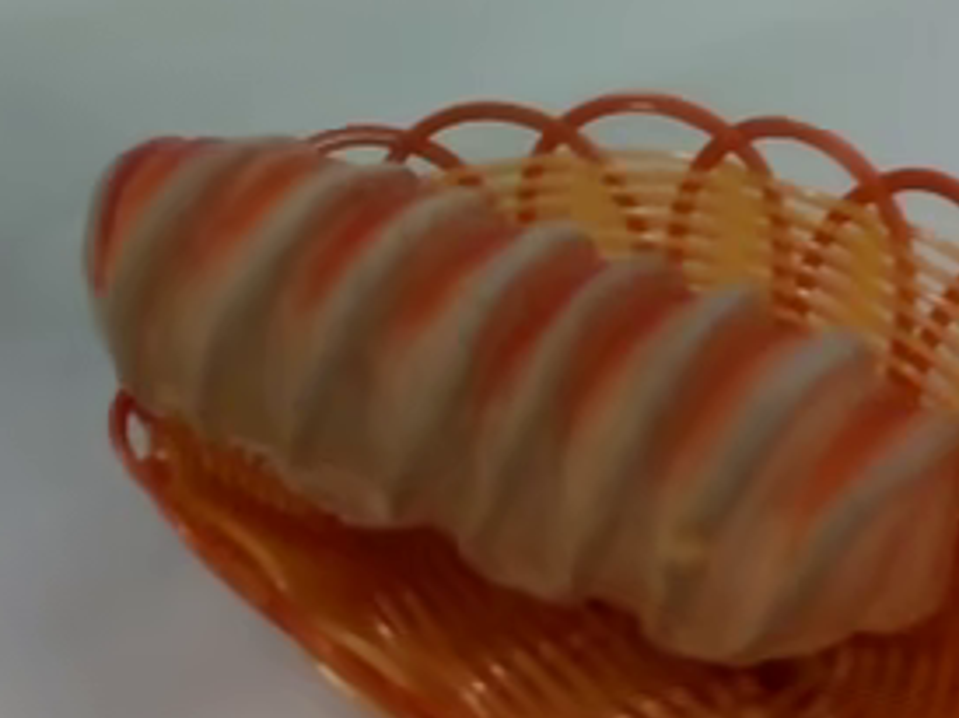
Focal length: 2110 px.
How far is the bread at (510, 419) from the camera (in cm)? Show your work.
Physical size ~ 5.6 cm
Endpoints: (460, 549), (583, 232)
Apparent size = sqrt((583 - 460)**2 + (549 - 232)**2) = 340 px
Distance from the camera = focal length * physical size / apparent size = 2110 * 5.6 / 340 = 34.8 cm
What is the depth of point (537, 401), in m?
0.325
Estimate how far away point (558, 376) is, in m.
0.326
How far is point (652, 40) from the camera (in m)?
0.551
